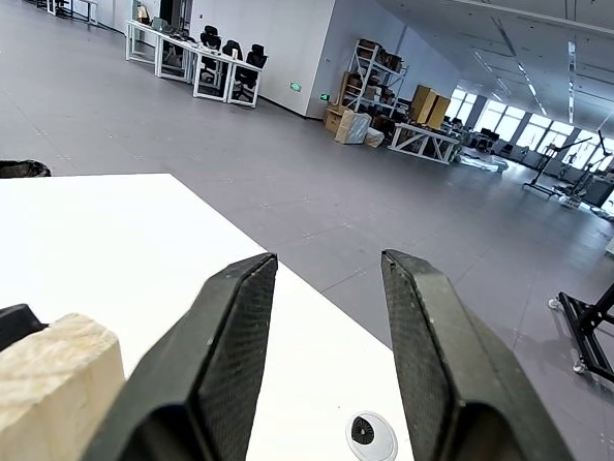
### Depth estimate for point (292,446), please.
~0.301 meters

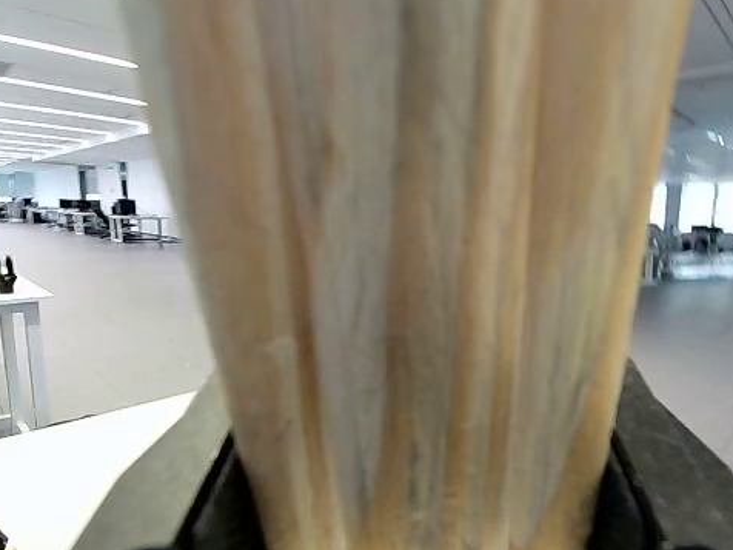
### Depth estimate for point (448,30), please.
~0.045 meters

